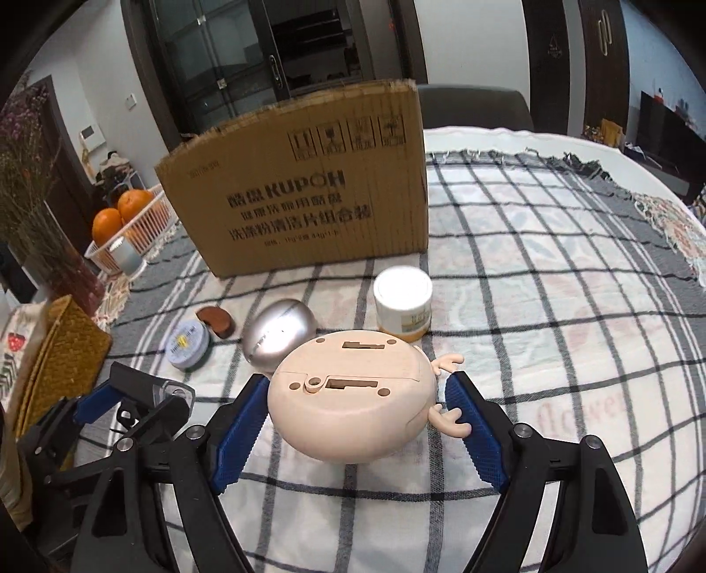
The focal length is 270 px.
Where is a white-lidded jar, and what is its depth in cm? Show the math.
Location: (400, 289)
Edge pixels: (375, 303), (430, 303)
Apparent size = 430 − 375 = 55 px
Real size ≈ 3.5 cm
Distance = focal length × real size ÷ apparent size = 270 × 3.5 ÷ 55 = 17.2 cm
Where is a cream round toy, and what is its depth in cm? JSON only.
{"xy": [349, 396], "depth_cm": 9.1}
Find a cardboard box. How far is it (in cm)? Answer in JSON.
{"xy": [317, 177], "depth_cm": 18.8}
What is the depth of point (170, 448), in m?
0.060
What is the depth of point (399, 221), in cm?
21.9
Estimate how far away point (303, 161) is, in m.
0.178
